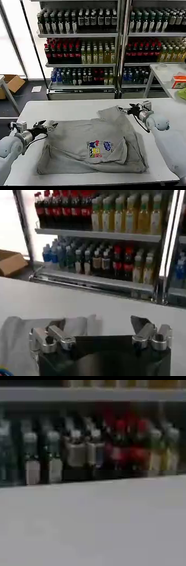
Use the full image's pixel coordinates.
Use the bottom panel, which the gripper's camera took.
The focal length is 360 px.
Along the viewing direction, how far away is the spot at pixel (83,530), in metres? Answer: Approximately 0.362 m.
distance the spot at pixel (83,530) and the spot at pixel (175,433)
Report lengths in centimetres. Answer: About 101.8 cm, straight-line.
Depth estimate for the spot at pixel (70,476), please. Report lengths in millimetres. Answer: The camera is 1264 mm from the spot at pixel (70,476).
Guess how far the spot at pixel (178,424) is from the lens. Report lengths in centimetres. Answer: 139.3 cm, roughly.
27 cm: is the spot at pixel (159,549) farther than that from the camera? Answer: yes
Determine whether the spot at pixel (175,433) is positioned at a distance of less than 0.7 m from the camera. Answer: no
